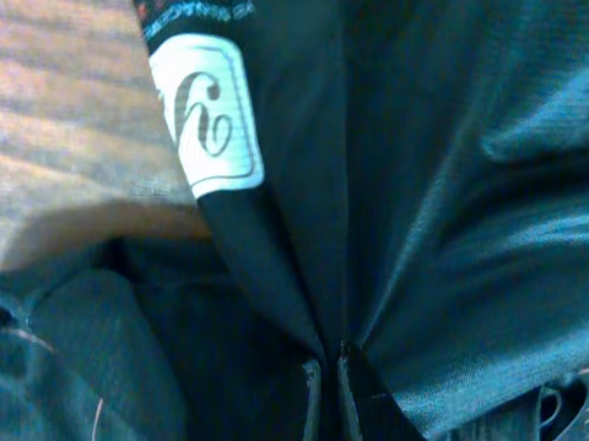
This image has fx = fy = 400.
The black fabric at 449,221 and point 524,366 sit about 2 in from each other.
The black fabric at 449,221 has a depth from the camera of 5 in.
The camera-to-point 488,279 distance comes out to 5 in.
